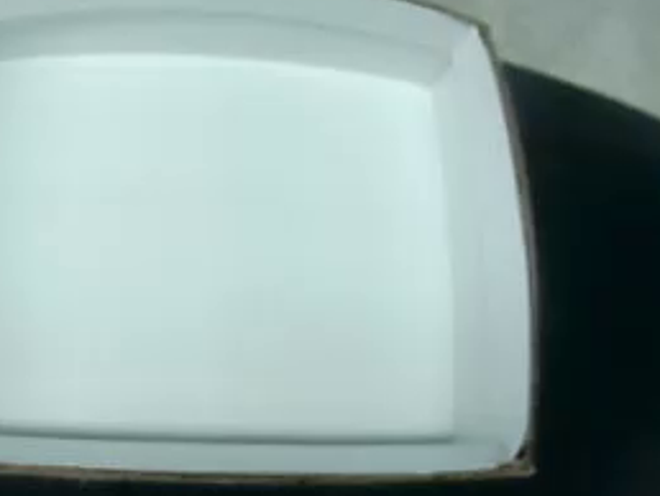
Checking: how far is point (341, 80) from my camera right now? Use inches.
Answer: 16.5
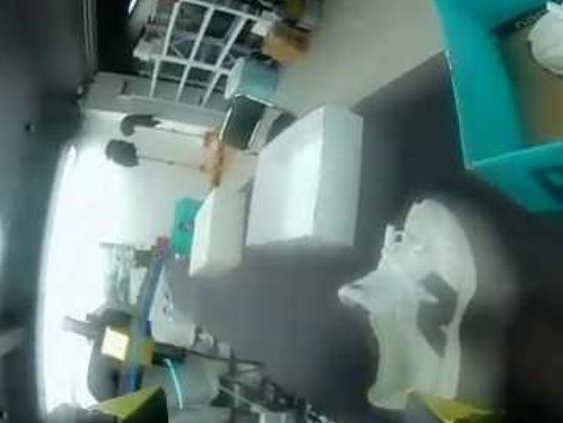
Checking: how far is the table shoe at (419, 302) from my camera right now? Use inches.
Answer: 14.4
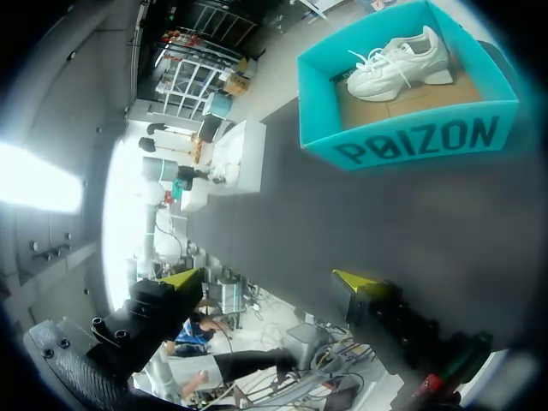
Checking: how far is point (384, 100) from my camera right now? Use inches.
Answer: 11.8
